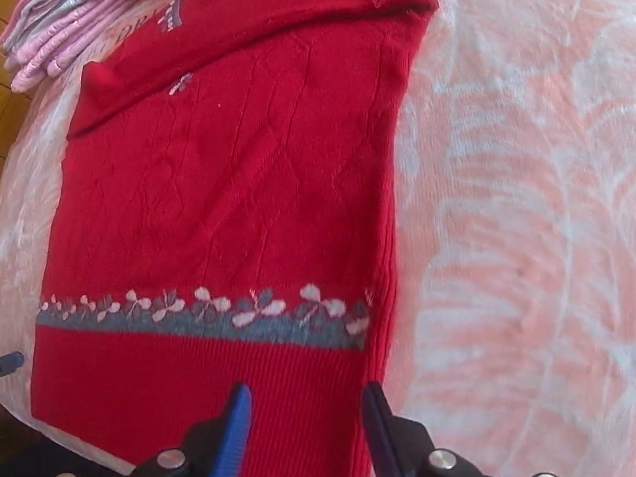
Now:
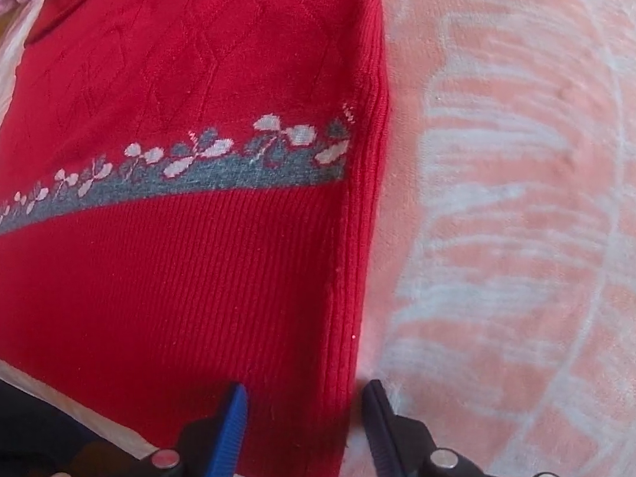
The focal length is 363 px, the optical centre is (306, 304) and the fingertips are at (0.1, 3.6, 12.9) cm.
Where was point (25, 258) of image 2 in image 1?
[100, 359]
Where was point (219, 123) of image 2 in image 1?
[273, 286]
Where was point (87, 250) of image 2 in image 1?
[167, 368]
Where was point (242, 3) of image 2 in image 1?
[283, 172]
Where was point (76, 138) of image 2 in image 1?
[145, 267]
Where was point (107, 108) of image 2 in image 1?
[172, 248]
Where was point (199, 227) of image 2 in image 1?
[264, 369]
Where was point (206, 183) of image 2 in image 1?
[268, 336]
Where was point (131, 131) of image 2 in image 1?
[198, 275]
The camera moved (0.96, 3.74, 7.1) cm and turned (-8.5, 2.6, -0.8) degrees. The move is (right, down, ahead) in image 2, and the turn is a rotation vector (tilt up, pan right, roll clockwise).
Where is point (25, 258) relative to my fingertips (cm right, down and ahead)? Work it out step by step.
Same point in image 1: (100, 359)
Lens distortion: too large to triangulate
Estimated depth ≈ 20.0 cm
Right of the camera ≈ -20.1 cm
Down from the camera ≈ -3.3 cm
From the fingertips = (right, down, depth) - fingertips = (-20.1, -3.3, 20.0) - (0.1, 3.6, 12.9) = (-20.2, -6.9, 7.1) cm
Between the fingers? no
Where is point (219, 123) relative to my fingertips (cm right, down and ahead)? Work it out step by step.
Same point in image 1: (273, 286)
Lens distortion: too large to triangulate
Estimated depth ≈ 14.2 cm
Right of the camera ≈ -3.8 cm
Down from the camera ≈ -8.0 cm
From the fingertips = (right, down, depth) - fingertips = (-3.8, -8.0, 14.2) - (0.1, 3.6, 12.9) = (-3.9, -11.6, 1.3) cm
Between the fingers? no
